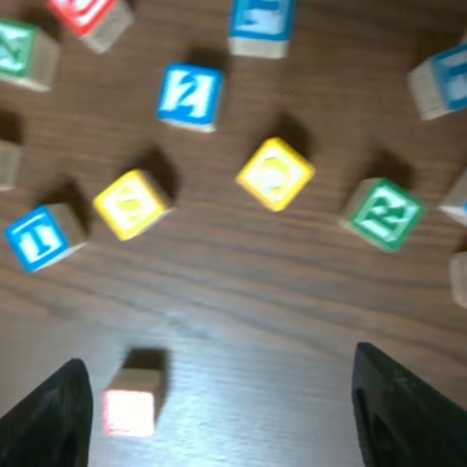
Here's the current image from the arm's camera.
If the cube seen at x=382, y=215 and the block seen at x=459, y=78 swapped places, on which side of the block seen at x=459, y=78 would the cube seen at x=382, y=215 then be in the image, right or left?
right
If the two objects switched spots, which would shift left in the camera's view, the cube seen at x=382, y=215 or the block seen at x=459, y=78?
the block
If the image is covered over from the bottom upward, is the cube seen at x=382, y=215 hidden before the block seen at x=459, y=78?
yes
